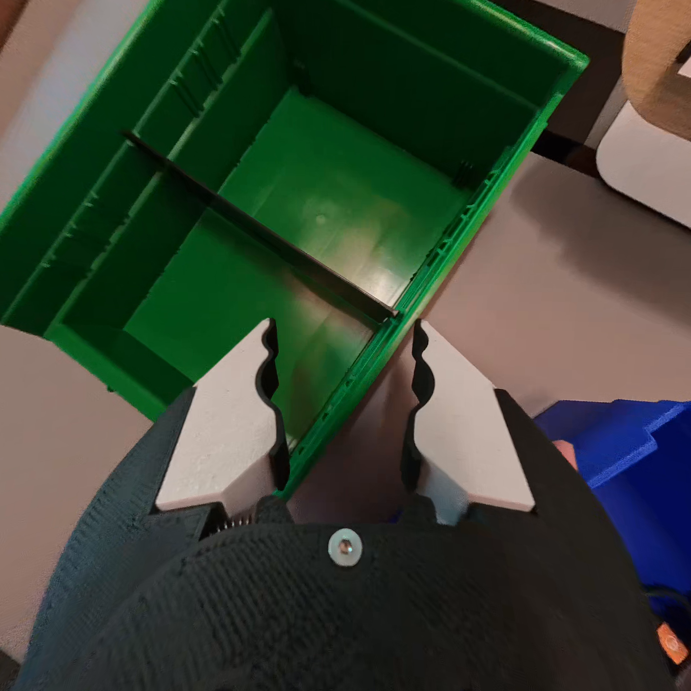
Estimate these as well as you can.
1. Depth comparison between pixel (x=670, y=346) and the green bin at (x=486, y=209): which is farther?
pixel (x=670, y=346)
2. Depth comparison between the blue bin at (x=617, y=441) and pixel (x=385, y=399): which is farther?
pixel (x=385, y=399)
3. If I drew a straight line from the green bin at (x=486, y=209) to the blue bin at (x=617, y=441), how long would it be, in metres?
0.125 metres
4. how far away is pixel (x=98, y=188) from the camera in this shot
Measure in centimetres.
18.1 centimetres
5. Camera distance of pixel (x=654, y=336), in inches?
8.6 inches
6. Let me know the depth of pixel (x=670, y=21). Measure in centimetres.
12.1 centimetres
